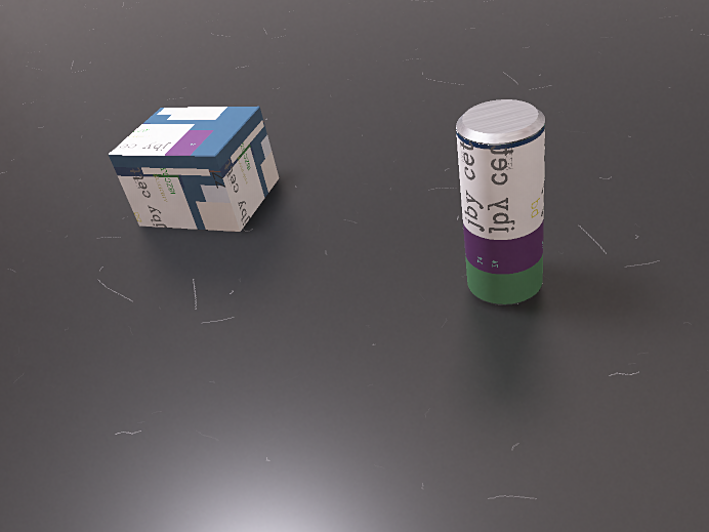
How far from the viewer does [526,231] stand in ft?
1.403

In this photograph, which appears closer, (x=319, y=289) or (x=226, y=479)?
(x=226, y=479)

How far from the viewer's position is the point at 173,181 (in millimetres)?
586

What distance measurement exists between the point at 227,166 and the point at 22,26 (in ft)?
3.268

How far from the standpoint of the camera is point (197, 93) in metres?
0.880

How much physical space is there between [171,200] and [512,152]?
1.089 feet

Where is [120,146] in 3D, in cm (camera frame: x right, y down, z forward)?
(-20.9, -10.7, 59.8)

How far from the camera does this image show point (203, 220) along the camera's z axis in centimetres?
60.5

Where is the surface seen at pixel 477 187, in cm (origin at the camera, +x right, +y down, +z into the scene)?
(7.6, -4.9, 41.3)

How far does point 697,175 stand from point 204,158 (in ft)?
1.342

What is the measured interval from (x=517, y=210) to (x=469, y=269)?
0.216 feet

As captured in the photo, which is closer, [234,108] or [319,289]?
[319,289]

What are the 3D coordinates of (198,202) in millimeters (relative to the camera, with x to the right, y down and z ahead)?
(-139, -56, 592)

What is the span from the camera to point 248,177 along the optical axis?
0.606 metres

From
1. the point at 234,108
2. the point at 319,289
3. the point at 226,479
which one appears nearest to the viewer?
the point at 226,479

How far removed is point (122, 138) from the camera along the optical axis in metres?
0.805

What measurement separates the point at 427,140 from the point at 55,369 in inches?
15.86

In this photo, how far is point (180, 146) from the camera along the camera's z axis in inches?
22.72

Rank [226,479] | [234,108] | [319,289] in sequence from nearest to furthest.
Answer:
1. [226,479]
2. [319,289]
3. [234,108]

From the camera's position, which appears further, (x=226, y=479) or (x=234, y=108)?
(x=234, y=108)

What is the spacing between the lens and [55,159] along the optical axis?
79.0cm

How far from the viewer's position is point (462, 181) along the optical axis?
42.5 centimetres

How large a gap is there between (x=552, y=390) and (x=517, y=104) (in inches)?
6.95
